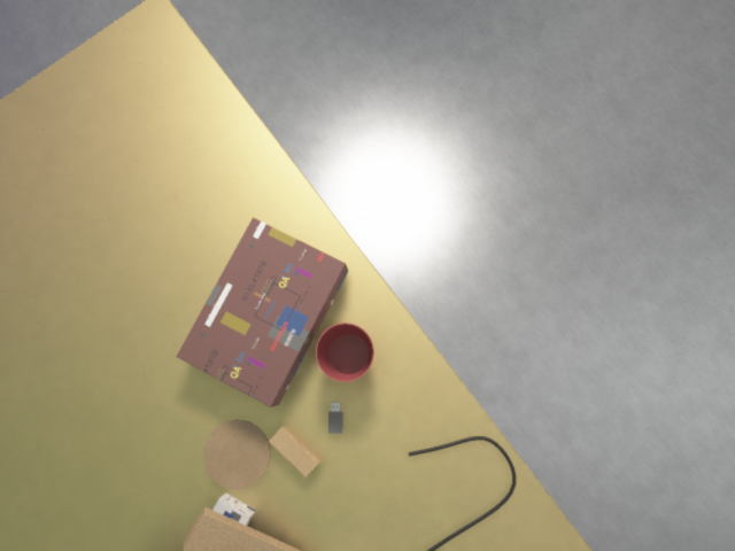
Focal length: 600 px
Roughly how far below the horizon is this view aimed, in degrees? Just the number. 80
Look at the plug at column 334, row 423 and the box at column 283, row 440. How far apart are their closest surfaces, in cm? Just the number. 3.5
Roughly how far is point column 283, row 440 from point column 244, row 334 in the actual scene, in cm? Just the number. 15.2
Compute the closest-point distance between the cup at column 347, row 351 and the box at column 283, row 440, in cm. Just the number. 9.9
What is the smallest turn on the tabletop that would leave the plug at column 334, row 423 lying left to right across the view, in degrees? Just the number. 90
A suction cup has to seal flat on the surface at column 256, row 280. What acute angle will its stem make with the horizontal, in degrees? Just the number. 90
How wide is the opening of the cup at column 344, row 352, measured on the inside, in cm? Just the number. 7.2
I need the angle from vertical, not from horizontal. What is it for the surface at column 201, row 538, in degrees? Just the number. 70
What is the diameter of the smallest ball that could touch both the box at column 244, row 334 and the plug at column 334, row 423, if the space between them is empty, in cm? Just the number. 6.4
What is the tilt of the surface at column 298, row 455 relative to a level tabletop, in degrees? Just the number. 1
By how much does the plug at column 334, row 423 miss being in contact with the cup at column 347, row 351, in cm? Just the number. 3.7
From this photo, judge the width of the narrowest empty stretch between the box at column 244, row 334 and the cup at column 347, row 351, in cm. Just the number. 1.7
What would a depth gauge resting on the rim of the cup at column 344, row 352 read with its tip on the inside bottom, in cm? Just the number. 7.1
